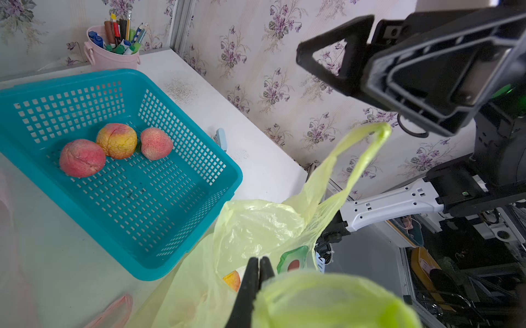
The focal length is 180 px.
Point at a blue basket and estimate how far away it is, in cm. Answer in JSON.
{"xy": [146, 206], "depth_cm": 38.6}
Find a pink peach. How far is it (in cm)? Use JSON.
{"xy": [83, 157], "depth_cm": 31.8}
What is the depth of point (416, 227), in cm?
83.5
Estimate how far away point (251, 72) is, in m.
0.715
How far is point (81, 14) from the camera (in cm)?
44.1
